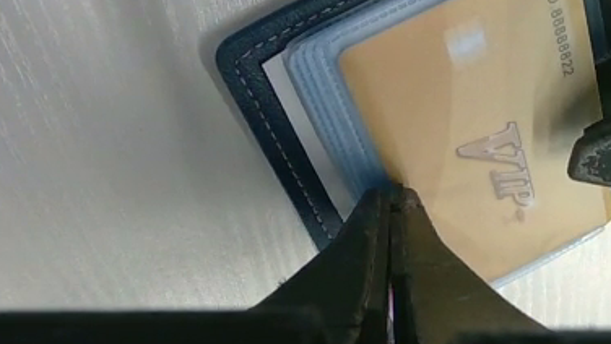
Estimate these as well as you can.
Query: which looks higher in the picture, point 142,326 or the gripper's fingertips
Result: In the picture, the gripper's fingertips appear higher than point 142,326.
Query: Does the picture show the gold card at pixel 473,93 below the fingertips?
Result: No.
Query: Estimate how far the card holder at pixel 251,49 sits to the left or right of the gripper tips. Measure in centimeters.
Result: Should be 2.7 cm to the left.
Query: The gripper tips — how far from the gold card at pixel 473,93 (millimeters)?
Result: About 33 mm from the gold card at pixel 473,93.
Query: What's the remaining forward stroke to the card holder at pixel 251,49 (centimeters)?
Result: Close to 0.9 cm.
